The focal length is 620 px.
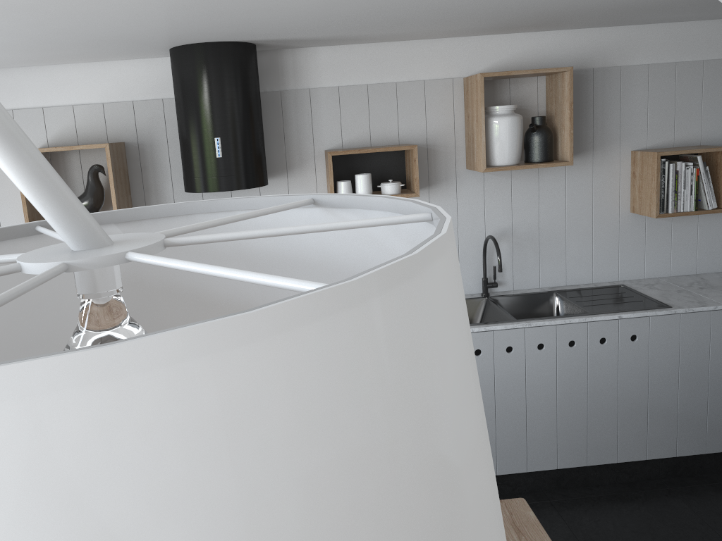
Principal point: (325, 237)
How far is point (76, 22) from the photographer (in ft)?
7.02

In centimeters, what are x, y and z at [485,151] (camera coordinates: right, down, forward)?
(80, -42, 309)

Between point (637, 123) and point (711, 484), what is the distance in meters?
1.88

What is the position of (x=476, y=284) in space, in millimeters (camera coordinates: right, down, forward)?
(852, 265, 3505)

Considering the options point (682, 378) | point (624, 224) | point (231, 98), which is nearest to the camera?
point (231, 98)

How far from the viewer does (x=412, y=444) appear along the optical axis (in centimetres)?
23

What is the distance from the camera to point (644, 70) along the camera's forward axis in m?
3.36

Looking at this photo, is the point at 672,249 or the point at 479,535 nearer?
the point at 479,535

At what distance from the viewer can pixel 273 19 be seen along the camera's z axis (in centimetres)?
235

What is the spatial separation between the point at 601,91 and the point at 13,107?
3.10m

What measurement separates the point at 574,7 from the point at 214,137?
165 cm

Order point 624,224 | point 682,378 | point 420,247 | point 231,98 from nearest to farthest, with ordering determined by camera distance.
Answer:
point 420,247 < point 231,98 < point 682,378 < point 624,224

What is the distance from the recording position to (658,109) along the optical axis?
11.2 feet

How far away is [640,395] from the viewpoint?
3.06 metres

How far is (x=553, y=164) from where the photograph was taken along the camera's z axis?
3126mm

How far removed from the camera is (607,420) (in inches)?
121

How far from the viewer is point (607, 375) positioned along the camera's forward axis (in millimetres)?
3029

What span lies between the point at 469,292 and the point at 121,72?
7.28 feet

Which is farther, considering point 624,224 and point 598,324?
point 624,224

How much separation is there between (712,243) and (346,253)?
148 inches

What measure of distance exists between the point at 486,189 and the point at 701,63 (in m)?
1.34

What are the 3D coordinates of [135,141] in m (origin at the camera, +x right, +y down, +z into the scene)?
(-0.99, -0.50, 3.26)

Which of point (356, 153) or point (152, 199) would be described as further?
point (152, 199)
